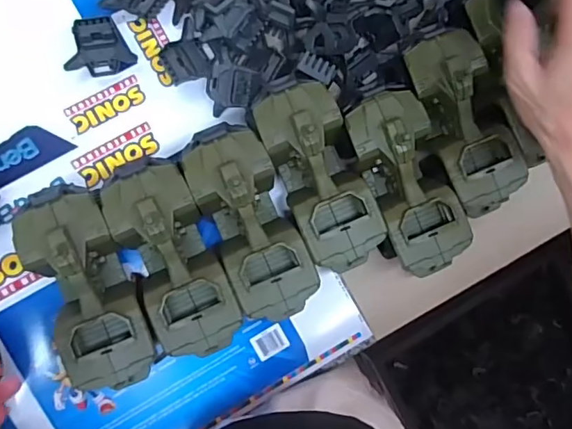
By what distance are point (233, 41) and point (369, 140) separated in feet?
0.553

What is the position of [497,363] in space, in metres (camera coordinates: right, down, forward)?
(0.449, 0.315, 1.069)

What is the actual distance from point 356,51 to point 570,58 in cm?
23.7

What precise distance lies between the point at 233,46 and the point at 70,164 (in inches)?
7.99

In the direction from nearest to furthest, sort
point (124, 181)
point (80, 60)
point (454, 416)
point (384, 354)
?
point (124, 181) < point (80, 60) < point (384, 354) < point (454, 416)

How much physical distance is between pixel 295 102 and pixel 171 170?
0.432 feet

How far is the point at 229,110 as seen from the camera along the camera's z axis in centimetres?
52.9

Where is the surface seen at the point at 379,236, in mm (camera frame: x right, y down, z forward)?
(89, 21, 483)

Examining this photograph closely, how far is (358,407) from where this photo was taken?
1.461 feet

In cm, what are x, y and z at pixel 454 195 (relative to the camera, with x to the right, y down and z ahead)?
(16.3, -1.9, 49.0)

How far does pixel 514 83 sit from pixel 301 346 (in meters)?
0.325

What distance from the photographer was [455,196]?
0.490 metres

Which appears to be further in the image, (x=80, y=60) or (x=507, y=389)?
(x=507, y=389)

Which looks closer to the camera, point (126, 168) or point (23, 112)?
point (126, 168)

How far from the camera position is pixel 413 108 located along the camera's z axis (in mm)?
487

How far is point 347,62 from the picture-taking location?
0.533 meters

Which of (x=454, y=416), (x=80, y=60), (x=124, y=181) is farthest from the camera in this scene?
(x=454, y=416)

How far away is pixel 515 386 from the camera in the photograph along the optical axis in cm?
106.0

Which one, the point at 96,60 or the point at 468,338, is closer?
the point at 96,60

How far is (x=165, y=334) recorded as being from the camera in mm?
454

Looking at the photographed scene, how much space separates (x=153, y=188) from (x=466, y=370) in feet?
2.845

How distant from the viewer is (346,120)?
48.2 cm

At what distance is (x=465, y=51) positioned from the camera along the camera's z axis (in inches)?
18.93
